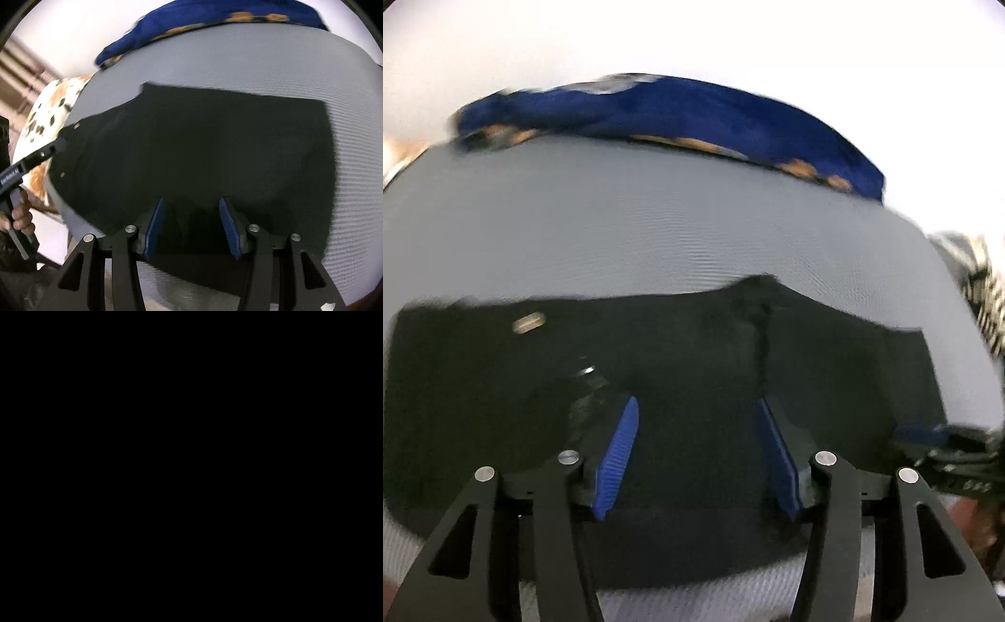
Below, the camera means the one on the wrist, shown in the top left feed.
Operator: Find which of the point at (210, 186) and the black pants at (192, 148) lies farther from the camera.
Robot: the black pants at (192, 148)
Operator: Relative to the camera, is the point at (266, 186) nearer than the point at (210, 154)? Reply YES or NO.
Robot: YES
Operator: What's the distance from my viewpoint to the grey honeycomb-textured mattress at (263, 79)? (in millimetres)
Robot: 154 mm
Operator: The point at (108, 172) is how far from the camera? (in millimetres)
Robot: 177 mm
Operator: Estimate how far the black pants at (192, 148) lies from the grey honeycomb-textured mattress at (263, 79) in the physical scene. (in millimetres)
Robot: 134 mm
Operator: Are the camera and the point at (177, 152) separated by more than 80 mm? Reply YES or NO.
Robot: YES
